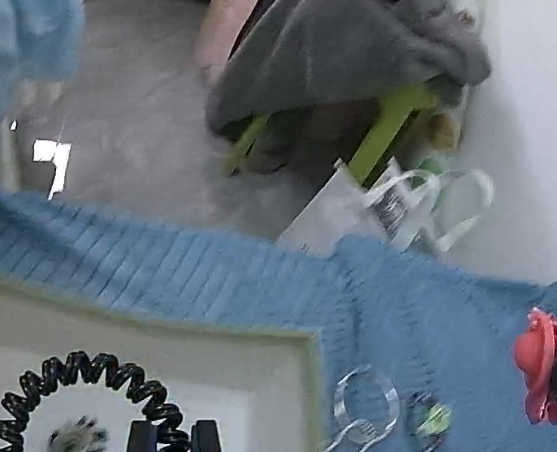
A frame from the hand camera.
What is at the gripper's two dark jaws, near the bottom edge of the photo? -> Part of a black, spiral-shaped loop is at the jaws.
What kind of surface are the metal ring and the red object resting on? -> A blue, textured fabric
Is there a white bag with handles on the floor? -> Yes, there is.
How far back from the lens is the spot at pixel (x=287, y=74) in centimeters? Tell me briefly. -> 86.6 centimetres.
